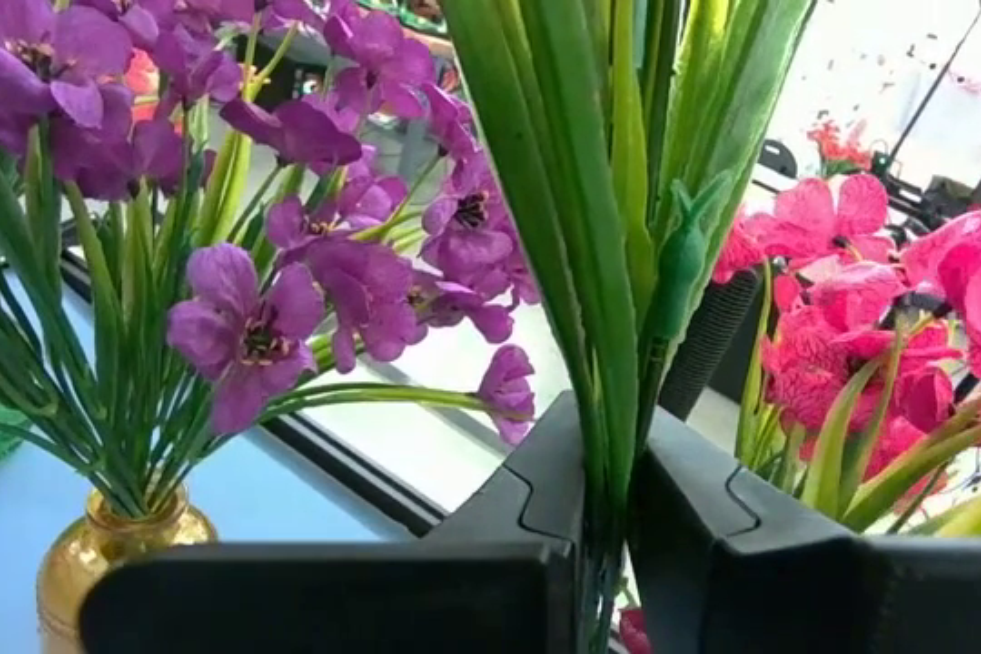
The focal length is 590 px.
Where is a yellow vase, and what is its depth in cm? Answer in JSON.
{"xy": [106, 538], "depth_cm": 22.9}
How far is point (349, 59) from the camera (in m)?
0.179
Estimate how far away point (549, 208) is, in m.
0.072
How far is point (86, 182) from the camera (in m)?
0.164
